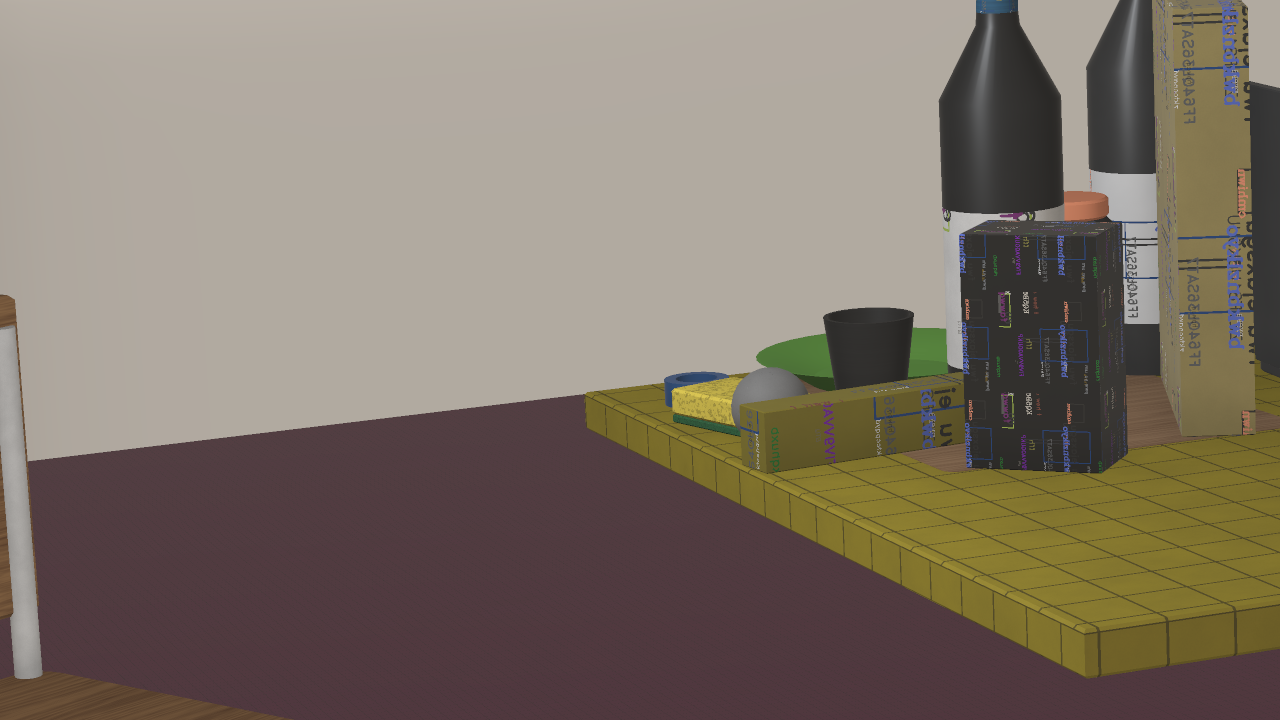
Operator: Give the 3D distance separating the box seen at [1204, 214] and the cup seen at [869, 345]. (Unit: centimeters) Just the number.
Robot: 27
Operator: Tell me the distance from the camera to the cup seen at [869, 345]. (Unit: centimeters) Just the number.
Robot: 281
Operator: need distance the point at [1217, 432] to the point at [763, 377]
(Unit: centimeters) Just the number.
Robot: 32
Operator: For the log: distance between the point at [928, 350] and the point at [929, 356]? (Unit: centimeters) Just the number.
Robot: 1
Operator: How far is it from the point at [1125, 40] over to the point at [1013, 417]? (Unit: centimeters) Just the number.
Robot: 41
Operator: The point at [763, 377] — depth? (Unit: centimeters) Just the number.
Robot: 275
Operator: What's the distance to the box seen at [1204, 214] from the camera position? (Unit: centimeters) Just the number.
Robot: 270
